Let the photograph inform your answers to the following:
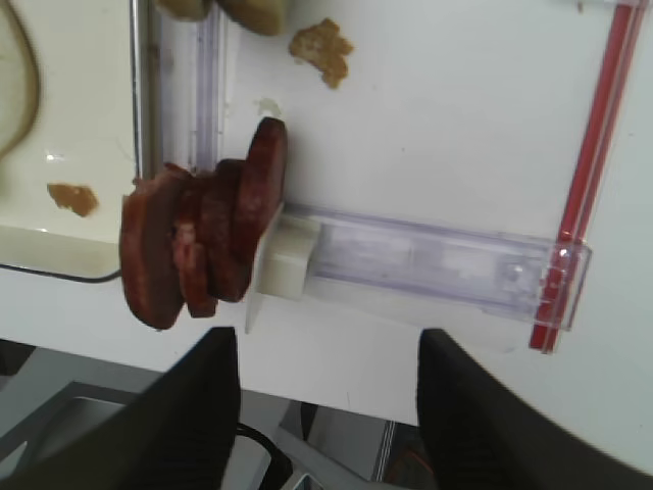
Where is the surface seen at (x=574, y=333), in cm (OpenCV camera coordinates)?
(11.1, 4.7, 22.7)

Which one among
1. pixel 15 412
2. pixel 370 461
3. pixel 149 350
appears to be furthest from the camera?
pixel 370 461

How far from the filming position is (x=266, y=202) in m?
0.18

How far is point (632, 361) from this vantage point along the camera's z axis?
227 millimetres

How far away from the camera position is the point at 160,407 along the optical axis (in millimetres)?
83

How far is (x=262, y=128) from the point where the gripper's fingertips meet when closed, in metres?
0.10

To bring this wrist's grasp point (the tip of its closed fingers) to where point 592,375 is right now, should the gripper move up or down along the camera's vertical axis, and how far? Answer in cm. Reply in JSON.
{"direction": "down", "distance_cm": 3.4}

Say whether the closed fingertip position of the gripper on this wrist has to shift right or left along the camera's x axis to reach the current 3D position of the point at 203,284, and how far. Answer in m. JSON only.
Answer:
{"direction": "left", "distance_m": 0.046}

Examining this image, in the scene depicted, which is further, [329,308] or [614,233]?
[329,308]

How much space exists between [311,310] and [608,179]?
5.60 inches

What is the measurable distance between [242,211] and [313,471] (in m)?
0.34

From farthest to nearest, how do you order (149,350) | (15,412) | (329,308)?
(15,412) → (149,350) → (329,308)

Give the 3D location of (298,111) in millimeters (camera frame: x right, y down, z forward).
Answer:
(-13, -51, 216)

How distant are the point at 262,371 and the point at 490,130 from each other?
0.16 meters

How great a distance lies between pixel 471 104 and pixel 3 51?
19.9 centimetres

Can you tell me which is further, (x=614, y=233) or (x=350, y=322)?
(x=350, y=322)

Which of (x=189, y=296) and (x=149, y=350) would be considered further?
(x=149, y=350)

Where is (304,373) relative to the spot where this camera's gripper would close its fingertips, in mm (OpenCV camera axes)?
(-13, 41, 137)

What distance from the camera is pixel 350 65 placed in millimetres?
207

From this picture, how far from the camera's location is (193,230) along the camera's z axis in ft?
0.59

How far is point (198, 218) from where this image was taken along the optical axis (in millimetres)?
180

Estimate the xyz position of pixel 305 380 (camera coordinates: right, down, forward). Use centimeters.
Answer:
(-1.2, 7.8, 25.8)

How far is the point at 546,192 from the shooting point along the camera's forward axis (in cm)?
21.0

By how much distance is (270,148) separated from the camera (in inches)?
7.01

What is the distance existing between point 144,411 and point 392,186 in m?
0.16

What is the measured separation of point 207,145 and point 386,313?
11.5 cm

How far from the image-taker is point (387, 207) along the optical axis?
0.22 m
